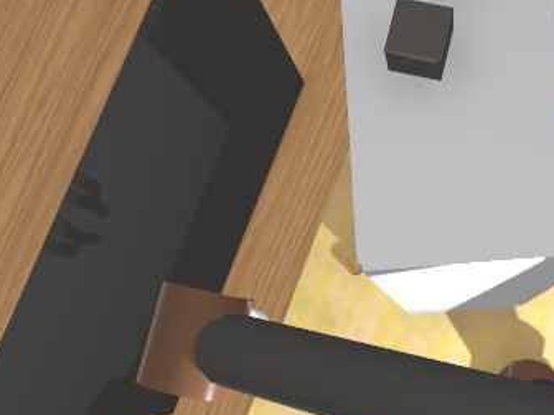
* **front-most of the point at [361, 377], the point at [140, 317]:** point at [361, 377]
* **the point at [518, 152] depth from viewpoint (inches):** 20.5
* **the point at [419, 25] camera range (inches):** 20.2
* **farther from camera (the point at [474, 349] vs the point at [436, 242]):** point at [474, 349]
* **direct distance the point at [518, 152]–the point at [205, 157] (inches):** 42.3
